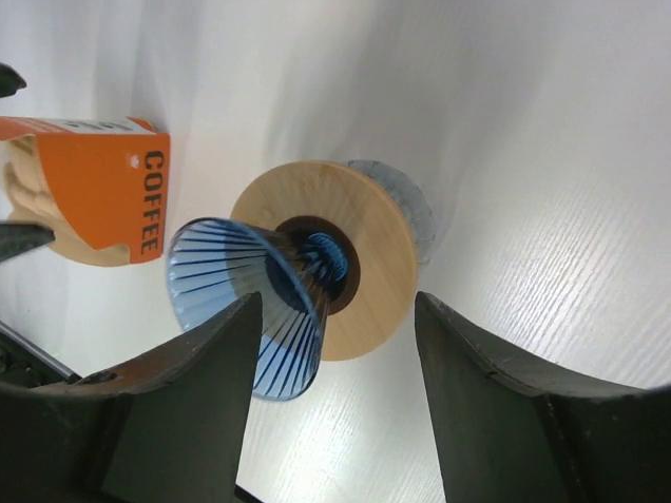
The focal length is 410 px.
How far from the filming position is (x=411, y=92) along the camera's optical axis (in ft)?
0.971

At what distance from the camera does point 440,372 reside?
0.350 feet

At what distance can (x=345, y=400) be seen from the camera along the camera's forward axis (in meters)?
0.387

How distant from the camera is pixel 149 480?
66 millimetres

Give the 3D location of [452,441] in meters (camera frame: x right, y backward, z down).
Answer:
(0.028, -0.098, 0.046)

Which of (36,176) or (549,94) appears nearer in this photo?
(549,94)

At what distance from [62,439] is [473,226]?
291mm

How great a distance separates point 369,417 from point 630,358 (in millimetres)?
216

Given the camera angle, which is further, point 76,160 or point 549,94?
point 76,160

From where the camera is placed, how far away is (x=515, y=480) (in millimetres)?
67

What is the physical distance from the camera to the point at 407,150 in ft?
1.009

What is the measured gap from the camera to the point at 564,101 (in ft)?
0.858

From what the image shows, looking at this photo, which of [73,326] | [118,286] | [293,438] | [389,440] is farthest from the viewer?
[73,326]

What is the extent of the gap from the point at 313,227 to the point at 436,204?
11.9cm

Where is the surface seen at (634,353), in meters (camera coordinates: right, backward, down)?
(0.209, -0.282, 0.072)

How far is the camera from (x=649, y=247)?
0.863ft

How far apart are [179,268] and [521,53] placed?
0.814ft

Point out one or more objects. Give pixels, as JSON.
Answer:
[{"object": "orange band marked COFFEE", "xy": [109, 187]}]
